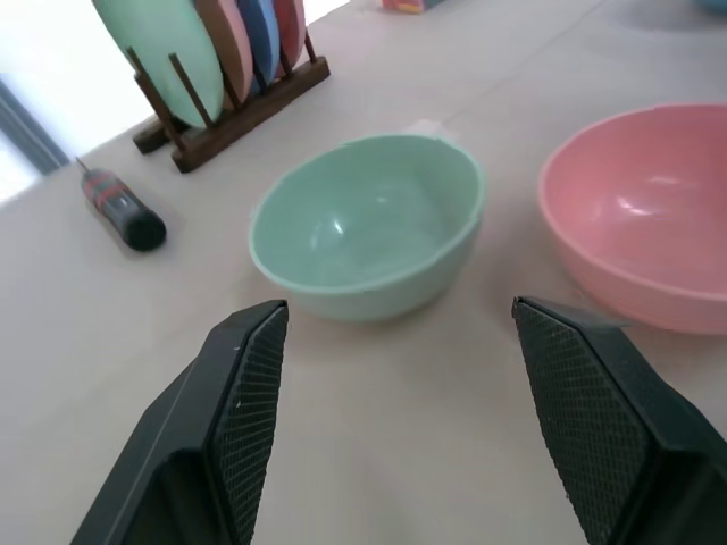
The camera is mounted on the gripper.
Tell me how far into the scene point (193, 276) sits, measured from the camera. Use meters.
approx. 0.345 m
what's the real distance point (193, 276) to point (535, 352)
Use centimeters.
approx. 30.2 cm
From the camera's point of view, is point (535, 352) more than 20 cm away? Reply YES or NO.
NO
